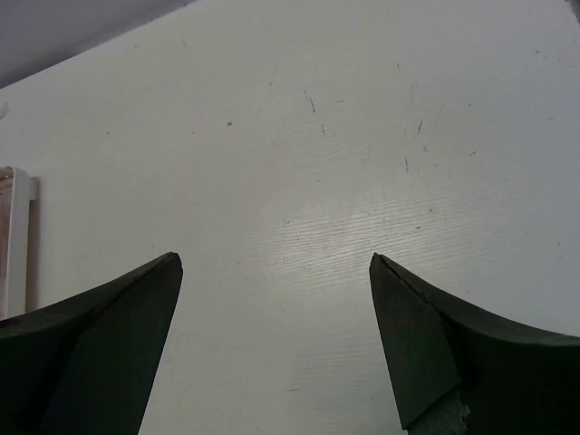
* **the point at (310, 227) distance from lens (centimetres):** 39.3
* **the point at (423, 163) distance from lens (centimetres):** 36.6
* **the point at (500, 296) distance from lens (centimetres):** 31.9
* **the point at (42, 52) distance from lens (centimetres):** 59.3
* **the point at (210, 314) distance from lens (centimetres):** 41.3
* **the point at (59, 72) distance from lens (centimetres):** 59.6
